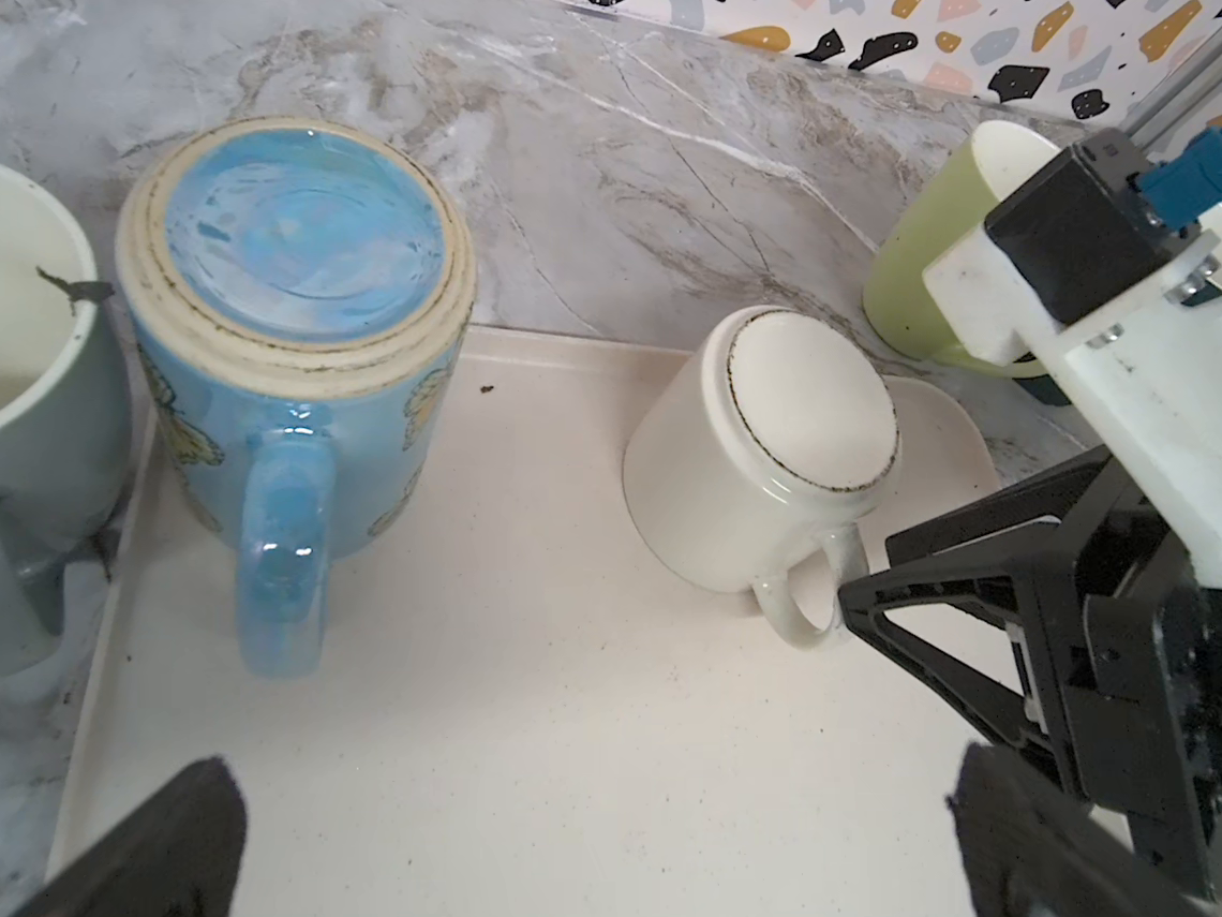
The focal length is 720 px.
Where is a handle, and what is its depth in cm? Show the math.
Position in the image: (285, 528)
Edge pixels: (274, 677), (293, 428)
Size in the image = √((293 − 274)² + (677 − 428)²) = 250 px
True size ≈ 6.0 cm
Depth = focal length × true size / size in the image = 720 × 6.0 / 250 = 17.3 cm
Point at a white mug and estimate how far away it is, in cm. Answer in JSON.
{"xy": [763, 443], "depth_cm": 23.6}
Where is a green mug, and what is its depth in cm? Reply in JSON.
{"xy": [1007, 152], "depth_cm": 36.6}
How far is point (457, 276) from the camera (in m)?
0.187
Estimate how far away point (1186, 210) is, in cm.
15.1
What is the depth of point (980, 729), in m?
0.203
